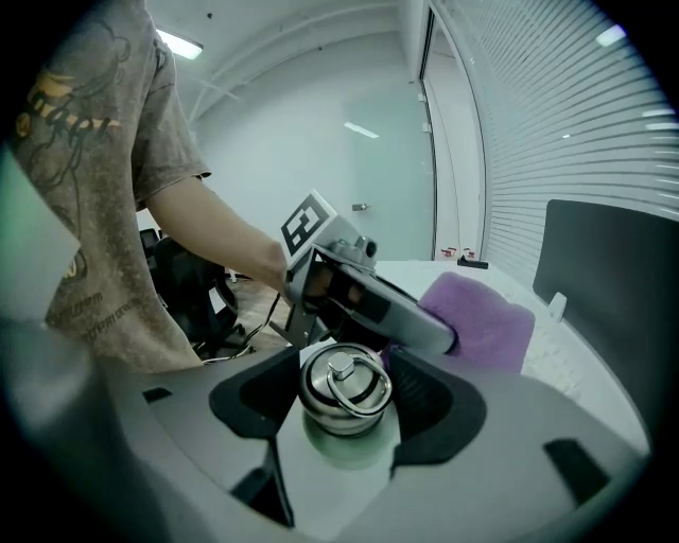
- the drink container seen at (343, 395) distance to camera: 0.08 m
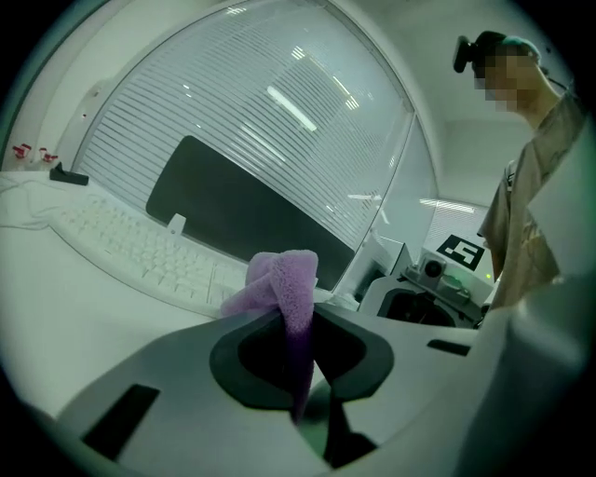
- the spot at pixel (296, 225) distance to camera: 0.49 m
